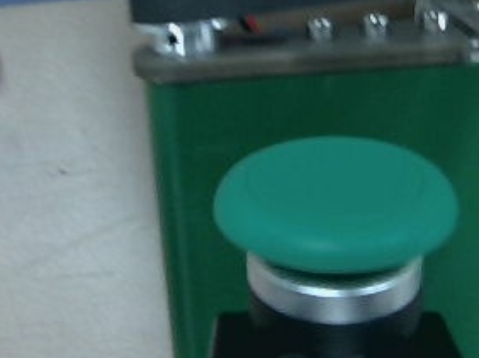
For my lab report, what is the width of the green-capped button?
About 1.8 inches, judging by the image.

